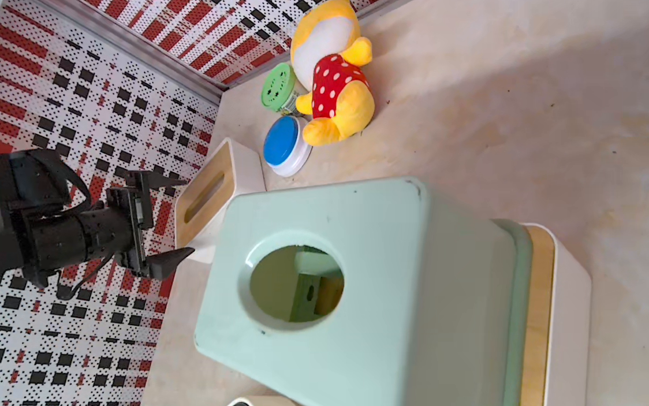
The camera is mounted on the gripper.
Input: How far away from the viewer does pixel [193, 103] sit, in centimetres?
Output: 88.2 cm
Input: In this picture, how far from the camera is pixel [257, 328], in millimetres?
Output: 217 mm
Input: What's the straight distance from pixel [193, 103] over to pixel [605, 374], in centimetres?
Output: 84.9 cm
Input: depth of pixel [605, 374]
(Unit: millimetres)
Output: 259 mm
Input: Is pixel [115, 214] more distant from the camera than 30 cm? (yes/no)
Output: yes
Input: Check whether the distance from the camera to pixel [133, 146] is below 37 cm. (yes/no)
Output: no
